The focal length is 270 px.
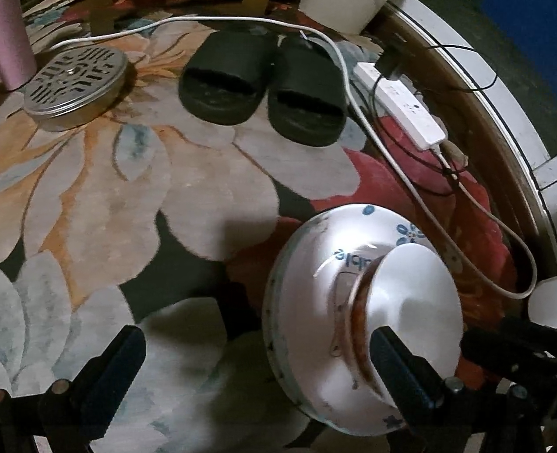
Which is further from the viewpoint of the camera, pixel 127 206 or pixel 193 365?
pixel 127 206

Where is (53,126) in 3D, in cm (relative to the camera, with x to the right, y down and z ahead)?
(-24.2, -11.8, 20.4)

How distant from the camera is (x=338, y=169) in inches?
11.84

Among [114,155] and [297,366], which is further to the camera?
[114,155]

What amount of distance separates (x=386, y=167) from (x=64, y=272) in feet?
1.238

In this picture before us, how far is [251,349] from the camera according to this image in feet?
0.658

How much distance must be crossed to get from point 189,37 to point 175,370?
0.438m

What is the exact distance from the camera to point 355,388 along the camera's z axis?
180mm

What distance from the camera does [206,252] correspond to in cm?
22.0

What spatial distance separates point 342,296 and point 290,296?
5.9cm

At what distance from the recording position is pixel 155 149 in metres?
0.241

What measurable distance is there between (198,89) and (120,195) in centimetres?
15.3

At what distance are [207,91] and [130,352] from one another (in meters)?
0.286

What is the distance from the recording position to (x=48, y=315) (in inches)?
6.08

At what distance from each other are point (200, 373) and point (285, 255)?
0.114 metres

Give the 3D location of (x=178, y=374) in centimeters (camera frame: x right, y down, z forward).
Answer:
(-7.7, 11.4, 17.5)

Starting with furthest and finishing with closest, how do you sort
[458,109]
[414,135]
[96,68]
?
[458,109] > [414,135] > [96,68]

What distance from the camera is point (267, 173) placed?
268 millimetres

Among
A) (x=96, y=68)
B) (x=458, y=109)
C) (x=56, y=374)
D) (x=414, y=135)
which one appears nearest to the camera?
(x=56, y=374)

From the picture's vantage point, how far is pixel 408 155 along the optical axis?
1.189ft

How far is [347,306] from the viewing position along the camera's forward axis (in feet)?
0.513

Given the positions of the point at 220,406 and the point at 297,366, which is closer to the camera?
the point at 297,366

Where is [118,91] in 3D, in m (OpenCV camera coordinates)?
(-0.180, -0.162, 0.243)
